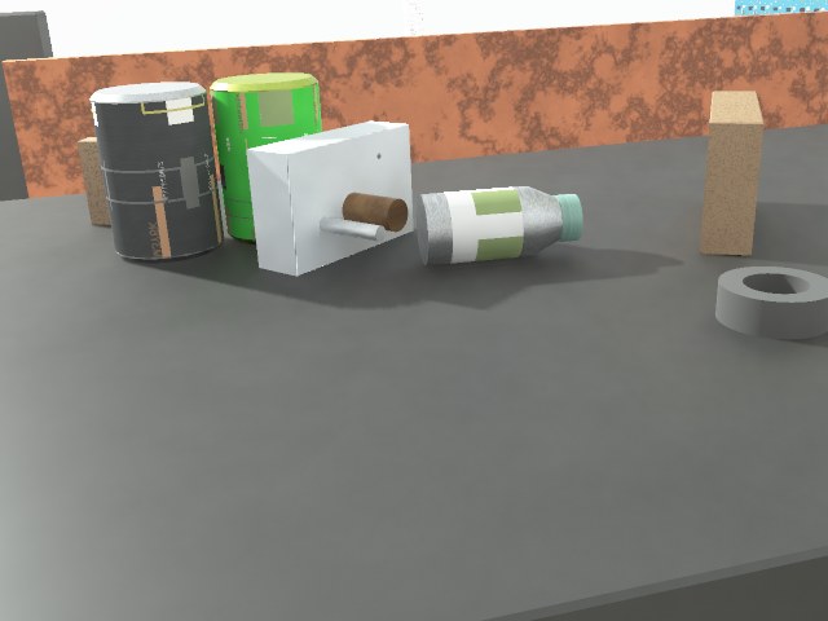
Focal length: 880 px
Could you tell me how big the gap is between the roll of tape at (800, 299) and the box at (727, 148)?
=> 7.8 centimetres.
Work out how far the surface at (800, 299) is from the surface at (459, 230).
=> 19.7 centimetres.
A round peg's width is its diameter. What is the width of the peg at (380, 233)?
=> 0.9 centimetres.
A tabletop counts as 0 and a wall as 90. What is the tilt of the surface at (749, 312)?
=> 90 deg.
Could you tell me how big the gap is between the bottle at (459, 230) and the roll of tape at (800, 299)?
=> 11.1 centimetres.
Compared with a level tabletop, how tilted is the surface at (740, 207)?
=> 90 deg.
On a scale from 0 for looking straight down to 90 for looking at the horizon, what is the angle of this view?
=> 69 deg.
